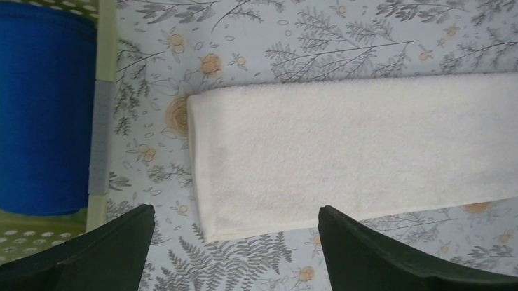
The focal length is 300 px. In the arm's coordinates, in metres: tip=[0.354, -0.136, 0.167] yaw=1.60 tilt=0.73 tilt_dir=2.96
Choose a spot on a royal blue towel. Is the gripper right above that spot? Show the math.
Royal blue towel: at (33, 113)
Where the gripper would land: (209, 165)
Gap right in the image ≈ -0.131 m
Gap up in the image ≈ 0.050 m
Image right, in the arm's axes = (cos(yaw), sin(yaw)) = (cos(1.60), sin(1.60)) = (-0.029, 1.000)
Image up, in the arm's axes = (-sin(yaw), cos(yaw)) = (-1.000, -0.029)
Move = gap right * image right + gap up * image up = -0.131 * (-0.029, 1.000) + 0.050 * (-1.000, -0.029) = (-0.046, -0.132) m
Goal = tip + move = (0.354, -0.136) + (-0.046, -0.132) = (0.308, -0.268) m
Length of the move = sqrt((-0.046)^2 + (-0.132)^2) = 0.140 m
Lined up (within 0.02 m)? 0.140 >= 0.02, so no
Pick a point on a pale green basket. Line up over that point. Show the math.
Pale green basket: at (100, 105)
Where the gripper would land: (209, 165)
Gap right in the image ≈ -0.079 m
Gap up in the image ≈ 0.054 m
Image right, in the arm's axes = (cos(yaw), sin(yaw)) = (cos(1.60), sin(1.60)) = (-0.029, 1.000)
Image up, in the arm's axes = (-sin(yaw), cos(yaw)) = (-1.000, -0.029)
Move = gap right * image right + gap up * image up = -0.079 * (-0.029, 1.000) + 0.054 * (-1.000, -0.029) = (-0.052, -0.081) m
Goal = tip + move = (0.354, -0.136) + (-0.052, -0.081) = (0.302, -0.217) m
Length of the move = sqrt((-0.052)^2 + (-0.081)^2) = 0.096 m
Lined up already (within 0.02 m)? 0.096 >= 0.02, so no
